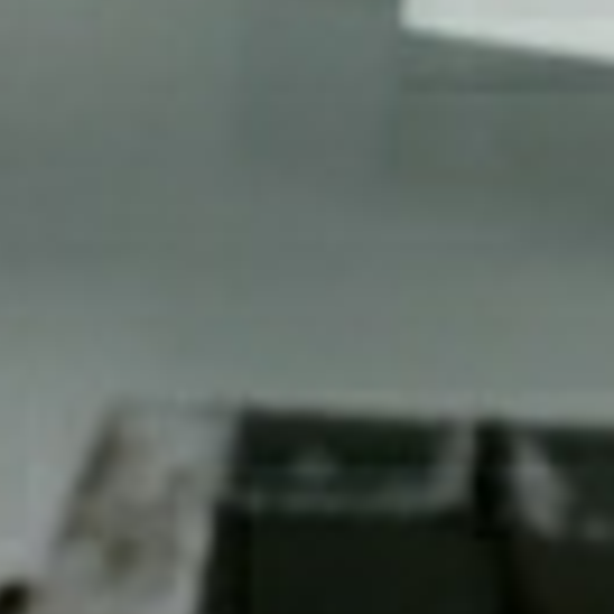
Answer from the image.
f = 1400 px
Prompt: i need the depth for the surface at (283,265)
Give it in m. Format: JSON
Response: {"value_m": 0.125}

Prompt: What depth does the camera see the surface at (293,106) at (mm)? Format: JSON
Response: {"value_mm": 117}

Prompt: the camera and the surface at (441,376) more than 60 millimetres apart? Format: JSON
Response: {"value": true}

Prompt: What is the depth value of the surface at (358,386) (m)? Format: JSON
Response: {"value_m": 0.132}

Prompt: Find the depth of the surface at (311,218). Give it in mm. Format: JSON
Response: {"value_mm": 122}

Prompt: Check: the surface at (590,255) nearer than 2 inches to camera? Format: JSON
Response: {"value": false}

